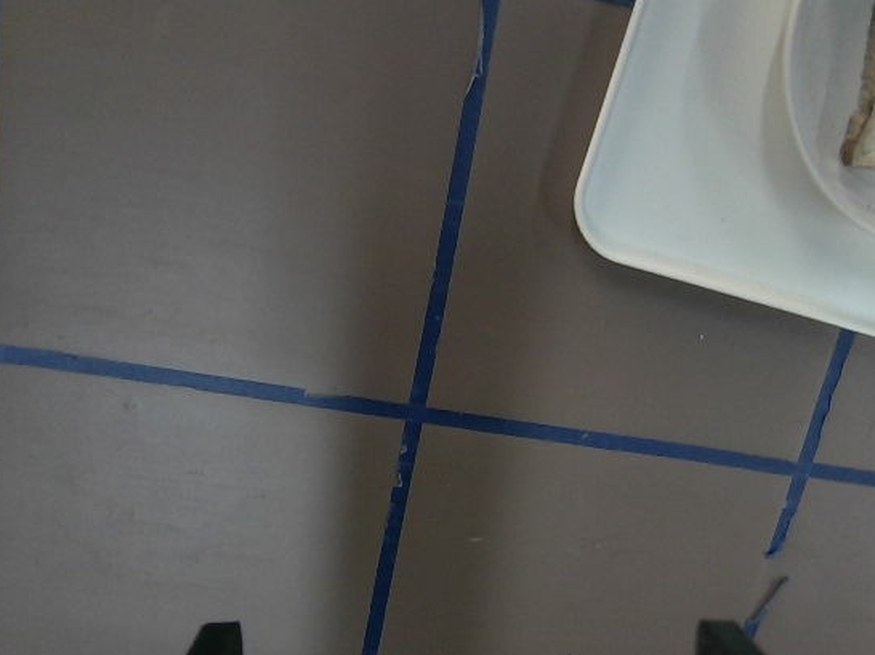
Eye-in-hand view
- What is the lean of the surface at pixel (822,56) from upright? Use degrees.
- 87 degrees.
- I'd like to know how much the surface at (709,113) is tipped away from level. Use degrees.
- 1 degree.
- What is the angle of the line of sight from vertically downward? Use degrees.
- 13 degrees.
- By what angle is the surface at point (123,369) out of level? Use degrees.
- 0 degrees.
